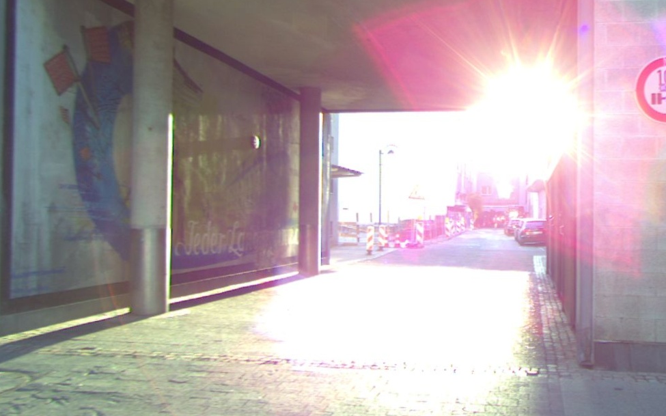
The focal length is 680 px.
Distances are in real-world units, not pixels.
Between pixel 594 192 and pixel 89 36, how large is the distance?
6.75m

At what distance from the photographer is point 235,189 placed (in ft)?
44.4

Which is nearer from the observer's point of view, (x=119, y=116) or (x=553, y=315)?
(x=553, y=315)

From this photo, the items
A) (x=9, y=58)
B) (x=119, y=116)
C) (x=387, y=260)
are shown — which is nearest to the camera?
(x=9, y=58)

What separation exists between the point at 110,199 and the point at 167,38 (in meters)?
2.24

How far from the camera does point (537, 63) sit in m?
13.1

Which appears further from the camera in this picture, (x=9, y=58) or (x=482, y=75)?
(x=482, y=75)

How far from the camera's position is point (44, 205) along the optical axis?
8571 millimetres

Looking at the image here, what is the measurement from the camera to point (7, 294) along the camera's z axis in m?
8.07

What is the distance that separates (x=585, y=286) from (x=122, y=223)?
667 centimetres

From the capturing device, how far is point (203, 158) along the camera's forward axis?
1231cm

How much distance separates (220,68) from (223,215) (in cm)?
261

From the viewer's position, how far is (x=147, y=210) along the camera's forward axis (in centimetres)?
952

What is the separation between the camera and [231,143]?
1337 centimetres

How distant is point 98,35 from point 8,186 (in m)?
2.50

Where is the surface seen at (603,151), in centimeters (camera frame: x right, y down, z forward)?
(246, -49, 590)

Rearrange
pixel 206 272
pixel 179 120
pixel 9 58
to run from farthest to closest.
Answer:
pixel 206 272
pixel 179 120
pixel 9 58

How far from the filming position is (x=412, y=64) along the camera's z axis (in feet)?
44.2

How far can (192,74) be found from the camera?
469 inches

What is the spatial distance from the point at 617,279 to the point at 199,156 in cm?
812

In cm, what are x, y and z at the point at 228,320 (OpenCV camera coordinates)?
(-127, 135, 878)

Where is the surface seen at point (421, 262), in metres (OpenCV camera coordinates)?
(2.73, 1.62, 20.71)

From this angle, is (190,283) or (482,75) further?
(482,75)
